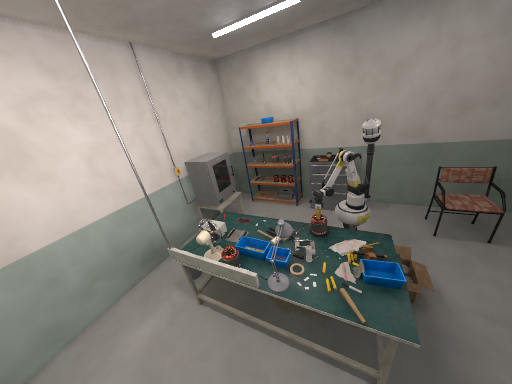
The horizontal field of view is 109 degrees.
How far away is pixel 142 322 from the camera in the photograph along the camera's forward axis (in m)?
2.088

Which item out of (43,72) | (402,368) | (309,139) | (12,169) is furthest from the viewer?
(309,139)

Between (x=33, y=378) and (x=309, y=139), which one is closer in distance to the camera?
(x=33, y=378)

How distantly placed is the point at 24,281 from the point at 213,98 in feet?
12.034

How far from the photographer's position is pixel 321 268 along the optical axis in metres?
1.466

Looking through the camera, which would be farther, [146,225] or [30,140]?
[146,225]

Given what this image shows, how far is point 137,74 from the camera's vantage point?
2.446 metres

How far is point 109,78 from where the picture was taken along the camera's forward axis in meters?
2.176

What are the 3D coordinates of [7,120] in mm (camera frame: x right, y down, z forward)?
(-2124, -611, 1559)

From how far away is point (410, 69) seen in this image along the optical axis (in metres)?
2.541

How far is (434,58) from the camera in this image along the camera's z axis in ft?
7.875

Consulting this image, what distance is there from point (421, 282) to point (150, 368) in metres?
2.665

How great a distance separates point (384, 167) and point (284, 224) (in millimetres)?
2821

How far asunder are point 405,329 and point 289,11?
327.0 centimetres

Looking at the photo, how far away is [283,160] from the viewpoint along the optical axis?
3887 millimetres

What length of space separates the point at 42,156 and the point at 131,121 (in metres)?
0.979

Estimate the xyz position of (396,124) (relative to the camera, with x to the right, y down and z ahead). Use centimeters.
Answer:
(221.0, -106.2, 287.0)

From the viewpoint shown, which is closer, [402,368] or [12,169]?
[402,368]

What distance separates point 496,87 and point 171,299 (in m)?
4.864

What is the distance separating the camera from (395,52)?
2.533m

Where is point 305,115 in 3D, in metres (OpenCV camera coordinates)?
(0.922, -1.424, 3.397)

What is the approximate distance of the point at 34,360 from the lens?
1780 millimetres

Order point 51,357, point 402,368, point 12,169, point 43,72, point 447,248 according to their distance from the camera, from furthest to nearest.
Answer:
1. point 447,248
2. point 51,357
3. point 43,72
4. point 12,169
5. point 402,368
